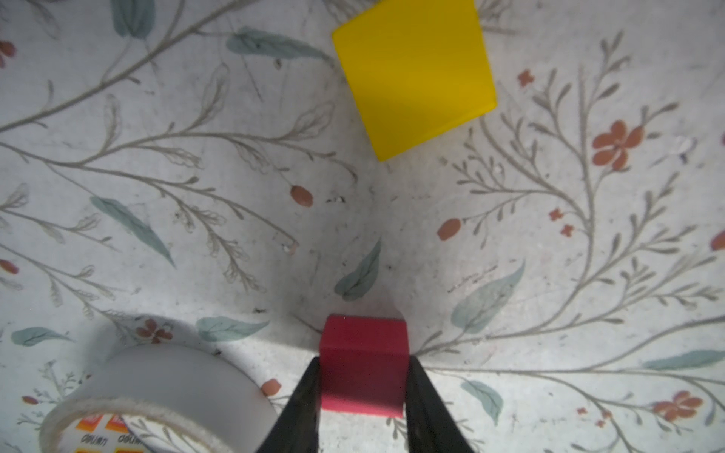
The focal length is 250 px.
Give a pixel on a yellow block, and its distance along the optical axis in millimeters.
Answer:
(415, 78), 58 millimeters

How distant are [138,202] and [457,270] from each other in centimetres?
11.5

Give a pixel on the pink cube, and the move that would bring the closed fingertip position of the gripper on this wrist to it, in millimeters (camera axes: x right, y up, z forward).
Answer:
[363,344], offset (1, 13, -7)

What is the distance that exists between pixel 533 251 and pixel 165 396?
13.8 centimetres

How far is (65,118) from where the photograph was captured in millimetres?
83

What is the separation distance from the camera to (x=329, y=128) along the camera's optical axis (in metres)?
0.08

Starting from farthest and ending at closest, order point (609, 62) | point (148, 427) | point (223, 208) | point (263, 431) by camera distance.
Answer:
1. point (148, 427)
2. point (263, 431)
3. point (223, 208)
4. point (609, 62)

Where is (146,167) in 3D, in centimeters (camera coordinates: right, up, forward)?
(-7.3, 1.9, 8.6)

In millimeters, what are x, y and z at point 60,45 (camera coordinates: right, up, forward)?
(-90, 51, 76)

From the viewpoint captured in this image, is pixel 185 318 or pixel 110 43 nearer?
pixel 110 43

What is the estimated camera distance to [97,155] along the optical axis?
0.09 meters

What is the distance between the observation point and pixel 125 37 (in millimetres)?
74

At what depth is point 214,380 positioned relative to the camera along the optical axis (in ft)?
0.35

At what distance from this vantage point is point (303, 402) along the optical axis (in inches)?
2.81

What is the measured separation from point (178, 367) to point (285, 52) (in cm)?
11.8

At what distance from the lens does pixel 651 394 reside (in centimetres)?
9.8

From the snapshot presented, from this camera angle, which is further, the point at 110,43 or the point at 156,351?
the point at 156,351

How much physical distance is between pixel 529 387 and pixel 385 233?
8.5 cm

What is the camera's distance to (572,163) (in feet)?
0.24
